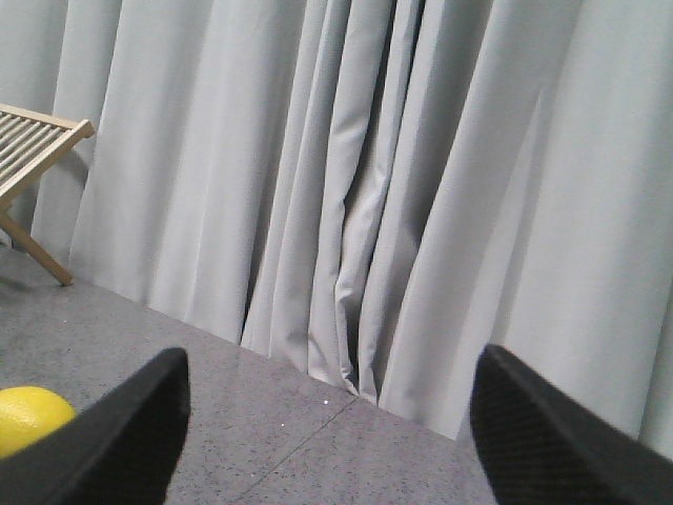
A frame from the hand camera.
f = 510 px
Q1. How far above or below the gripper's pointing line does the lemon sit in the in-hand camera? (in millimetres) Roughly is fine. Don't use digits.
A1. one hundred eighty-six millimetres down

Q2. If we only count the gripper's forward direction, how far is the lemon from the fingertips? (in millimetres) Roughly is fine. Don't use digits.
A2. two hundred twenty-seven millimetres

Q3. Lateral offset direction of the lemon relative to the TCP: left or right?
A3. left

